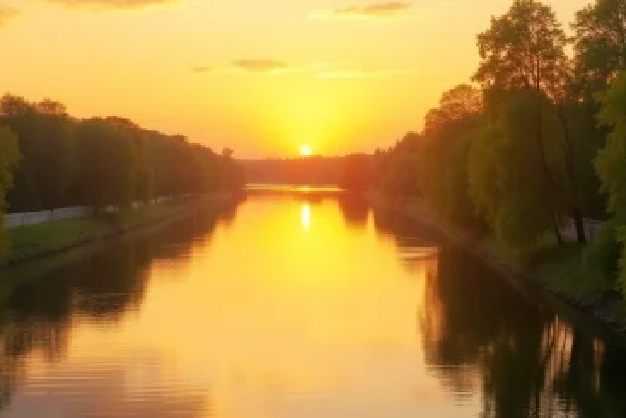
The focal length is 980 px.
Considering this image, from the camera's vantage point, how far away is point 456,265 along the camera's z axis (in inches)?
3088

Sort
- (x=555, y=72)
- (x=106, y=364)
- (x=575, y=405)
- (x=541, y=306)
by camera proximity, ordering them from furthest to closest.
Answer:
(x=555, y=72) → (x=541, y=306) → (x=106, y=364) → (x=575, y=405)

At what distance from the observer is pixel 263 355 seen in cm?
4001

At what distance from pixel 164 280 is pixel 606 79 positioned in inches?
1277

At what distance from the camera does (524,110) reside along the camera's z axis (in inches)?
2502

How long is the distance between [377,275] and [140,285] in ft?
57.7

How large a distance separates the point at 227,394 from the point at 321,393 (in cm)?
316

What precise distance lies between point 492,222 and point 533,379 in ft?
120

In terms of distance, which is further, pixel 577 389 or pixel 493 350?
pixel 493 350

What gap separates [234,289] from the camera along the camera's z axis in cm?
6305

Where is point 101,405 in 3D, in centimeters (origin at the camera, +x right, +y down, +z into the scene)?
(-660, 613, 3097)

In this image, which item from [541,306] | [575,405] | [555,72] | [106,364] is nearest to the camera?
[575,405]

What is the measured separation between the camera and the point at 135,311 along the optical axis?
5234 cm

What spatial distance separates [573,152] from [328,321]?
2415 centimetres

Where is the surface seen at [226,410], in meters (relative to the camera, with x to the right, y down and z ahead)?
(-2.69, 6.25, 30.61)

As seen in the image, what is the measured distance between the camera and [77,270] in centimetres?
7484

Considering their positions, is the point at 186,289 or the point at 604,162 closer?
the point at 604,162

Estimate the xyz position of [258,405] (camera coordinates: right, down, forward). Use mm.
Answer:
(-1726, 6225, 31260)

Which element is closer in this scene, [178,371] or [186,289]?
[178,371]

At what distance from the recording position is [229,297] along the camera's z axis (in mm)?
58795

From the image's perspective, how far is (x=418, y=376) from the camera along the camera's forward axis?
36.1 m

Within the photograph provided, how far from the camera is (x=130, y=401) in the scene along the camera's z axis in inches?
1240

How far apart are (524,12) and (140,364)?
131 feet
